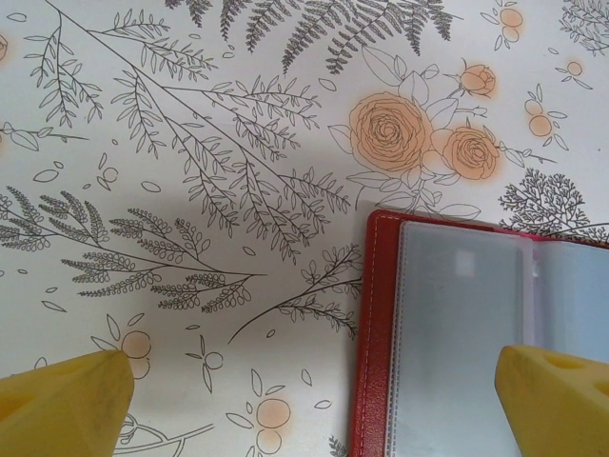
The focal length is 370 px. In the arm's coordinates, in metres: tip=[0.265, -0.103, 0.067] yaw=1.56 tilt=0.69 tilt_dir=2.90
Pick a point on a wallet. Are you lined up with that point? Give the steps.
Wallet: at (455, 290)
Spot straight below the gripper: (288, 345)
Gap right in the image ~ 0.071 m
Gap up in the image ~ 0.020 m
Image right, in the arm's axes = (cos(yaw), sin(yaw)) = (cos(1.56), sin(1.56)) = (0.011, 1.000)
Image up, in the arm's axes = (-sin(yaw), cos(yaw)) = (-1.000, 0.011)
Move = gap right * image right + gap up * image up = 0.071 * (0.011, 1.000) + 0.020 * (-1.000, 0.011) = (-0.019, 0.071) m
New position = tip + move = (0.265, -0.103) + (-0.019, 0.071) = (0.246, -0.032) m
Length of the move = sqrt((-0.019)**2 + 0.071**2) = 0.073 m
Lined up (within 0.02 m)? 0.073 >= 0.02, so no
